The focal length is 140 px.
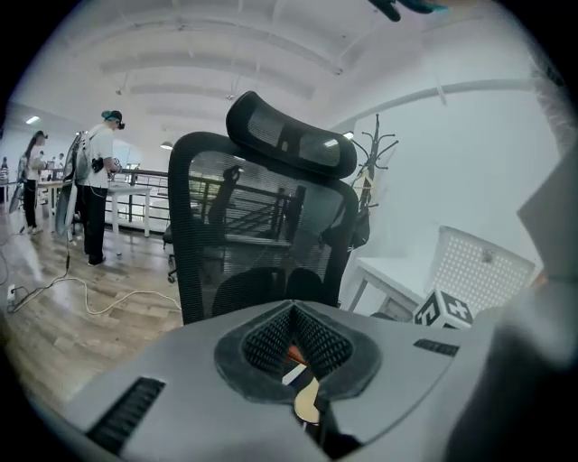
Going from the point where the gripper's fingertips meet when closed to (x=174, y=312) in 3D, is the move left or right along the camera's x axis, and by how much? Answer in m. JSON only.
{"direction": "left", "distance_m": 0.880}

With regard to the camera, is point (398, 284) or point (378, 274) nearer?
point (398, 284)

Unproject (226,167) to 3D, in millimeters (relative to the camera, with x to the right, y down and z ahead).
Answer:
(-129, -128, 242)

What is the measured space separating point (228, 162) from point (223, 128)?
5.590 m

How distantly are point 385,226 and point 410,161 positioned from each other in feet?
1.779

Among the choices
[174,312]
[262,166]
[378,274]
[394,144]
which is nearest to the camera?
[262,166]

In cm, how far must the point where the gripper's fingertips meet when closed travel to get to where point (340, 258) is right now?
32.1

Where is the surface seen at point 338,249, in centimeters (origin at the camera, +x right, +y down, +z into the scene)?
(14.0, 5.3, 39.4)

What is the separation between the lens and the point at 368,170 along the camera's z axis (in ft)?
2.811

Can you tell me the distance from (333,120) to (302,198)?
211.4 centimetres

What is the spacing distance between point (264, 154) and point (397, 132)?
4.355 feet

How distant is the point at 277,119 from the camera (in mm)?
265

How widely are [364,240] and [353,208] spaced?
0.528m

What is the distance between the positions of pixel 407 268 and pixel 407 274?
0.115 meters

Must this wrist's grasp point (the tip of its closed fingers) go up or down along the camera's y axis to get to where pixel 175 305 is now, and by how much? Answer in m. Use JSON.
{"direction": "down", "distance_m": 0.529}

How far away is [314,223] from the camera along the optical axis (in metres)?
0.356

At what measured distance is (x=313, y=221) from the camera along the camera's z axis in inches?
13.98

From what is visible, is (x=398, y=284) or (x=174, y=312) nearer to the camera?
(x=398, y=284)

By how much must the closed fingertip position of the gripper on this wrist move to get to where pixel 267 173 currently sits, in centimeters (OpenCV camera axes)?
(-6.0, -18.3, 17.7)

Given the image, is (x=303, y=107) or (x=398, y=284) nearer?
(x=398, y=284)

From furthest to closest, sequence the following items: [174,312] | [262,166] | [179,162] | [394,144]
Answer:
[394,144] → [174,312] → [262,166] → [179,162]

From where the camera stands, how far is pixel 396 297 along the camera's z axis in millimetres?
378

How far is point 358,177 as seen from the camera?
37.48 inches

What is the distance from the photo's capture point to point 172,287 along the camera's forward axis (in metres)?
0.962

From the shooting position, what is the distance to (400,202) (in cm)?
84.8

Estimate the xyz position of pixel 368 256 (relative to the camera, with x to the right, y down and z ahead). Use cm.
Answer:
(64.7, 21.1, 105.8)

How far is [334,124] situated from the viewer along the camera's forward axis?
1605mm
